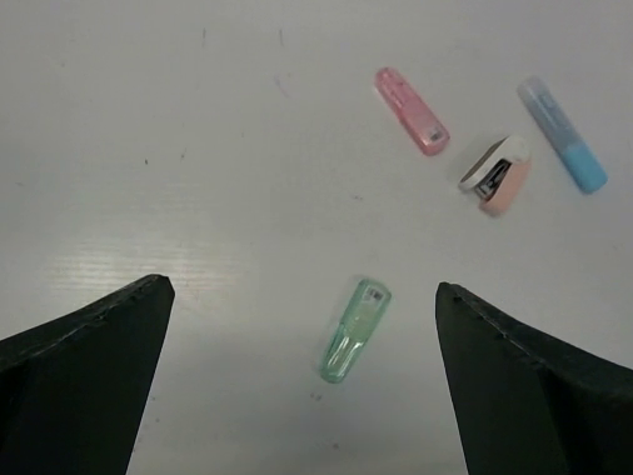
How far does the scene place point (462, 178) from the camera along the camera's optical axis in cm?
42.7

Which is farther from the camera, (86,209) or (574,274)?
(574,274)

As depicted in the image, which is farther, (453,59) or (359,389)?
(453,59)

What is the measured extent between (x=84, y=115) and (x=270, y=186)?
15.1 centimetres

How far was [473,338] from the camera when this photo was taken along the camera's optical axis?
4.42 inches

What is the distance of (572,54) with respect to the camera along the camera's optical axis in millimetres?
473

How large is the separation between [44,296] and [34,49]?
0.619ft

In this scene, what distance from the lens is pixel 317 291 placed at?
38.6 centimetres

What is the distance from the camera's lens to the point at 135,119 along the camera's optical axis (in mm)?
379

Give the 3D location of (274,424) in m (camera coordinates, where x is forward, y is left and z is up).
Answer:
(0.364, 0.031, -0.139)

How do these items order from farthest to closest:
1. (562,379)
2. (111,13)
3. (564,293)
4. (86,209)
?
(564,293), (111,13), (86,209), (562,379)

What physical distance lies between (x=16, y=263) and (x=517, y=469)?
1.177 ft

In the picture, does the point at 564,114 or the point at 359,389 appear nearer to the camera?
the point at 359,389

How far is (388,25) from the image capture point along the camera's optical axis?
0.437 meters

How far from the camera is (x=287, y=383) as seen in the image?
370 millimetres

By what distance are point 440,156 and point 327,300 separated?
161 millimetres

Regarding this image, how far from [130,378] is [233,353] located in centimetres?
24.8

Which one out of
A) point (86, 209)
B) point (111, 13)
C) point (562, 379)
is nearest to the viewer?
point (562, 379)

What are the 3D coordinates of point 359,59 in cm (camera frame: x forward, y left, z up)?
(42.6, -3.8, 15.5)

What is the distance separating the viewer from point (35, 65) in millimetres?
370

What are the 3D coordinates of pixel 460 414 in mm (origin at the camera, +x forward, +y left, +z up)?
(123, -36, -45)

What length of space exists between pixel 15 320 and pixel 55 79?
0.181 metres

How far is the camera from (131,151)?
37.5cm
